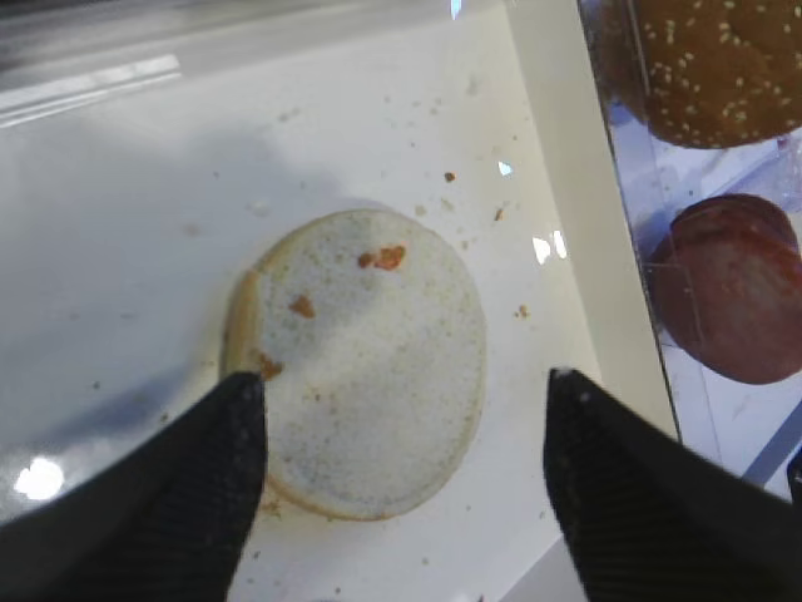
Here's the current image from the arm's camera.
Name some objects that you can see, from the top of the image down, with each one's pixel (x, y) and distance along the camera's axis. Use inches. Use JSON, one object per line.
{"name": "sesame burger bun", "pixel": [699, 73], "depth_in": 8.3}
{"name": "clear plastic container", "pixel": [686, 89], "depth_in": 8.5}
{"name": "white tray", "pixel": [147, 162], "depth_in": 6.1}

